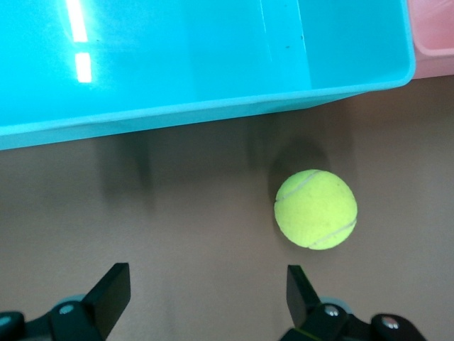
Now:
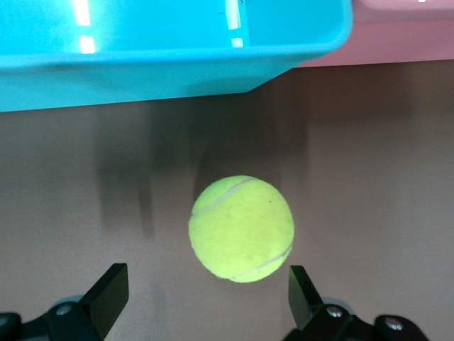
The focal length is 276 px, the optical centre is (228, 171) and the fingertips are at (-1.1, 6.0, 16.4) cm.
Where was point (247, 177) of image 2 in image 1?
[317, 170]
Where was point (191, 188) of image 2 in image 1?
[266, 179]
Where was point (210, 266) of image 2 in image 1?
[297, 234]
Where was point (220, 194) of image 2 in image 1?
[299, 182]
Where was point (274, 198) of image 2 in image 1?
[341, 182]
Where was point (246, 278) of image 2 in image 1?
[325, 244]
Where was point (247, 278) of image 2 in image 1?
[326, 244]
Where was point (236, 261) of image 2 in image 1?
[318, 228]
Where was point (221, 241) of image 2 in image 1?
[306, 213]
